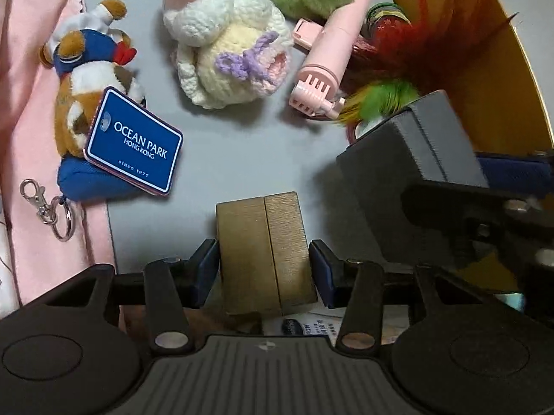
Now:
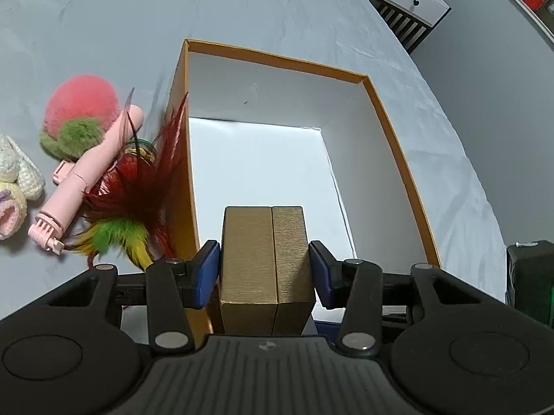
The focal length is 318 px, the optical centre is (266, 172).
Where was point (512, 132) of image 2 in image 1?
out of view
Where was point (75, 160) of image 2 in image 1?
[319, 19]
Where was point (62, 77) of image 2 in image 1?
out of view
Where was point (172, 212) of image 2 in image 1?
[467, 74]
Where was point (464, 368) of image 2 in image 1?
on the gripper
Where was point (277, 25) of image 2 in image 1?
out of view
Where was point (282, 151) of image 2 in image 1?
hidden
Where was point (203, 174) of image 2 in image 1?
hidden
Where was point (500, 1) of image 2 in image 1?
out of view
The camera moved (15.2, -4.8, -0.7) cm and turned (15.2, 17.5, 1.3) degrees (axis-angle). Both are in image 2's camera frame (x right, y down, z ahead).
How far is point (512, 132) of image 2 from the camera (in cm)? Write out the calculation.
In image 1: out of view, so can't triangulate
Estimated depth ≈ 107.5 cm
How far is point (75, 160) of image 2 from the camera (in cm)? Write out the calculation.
In image 1: (319, 19)
Lens distortion: too large to triangulate
Estimated depth ≈ 27.8 cm
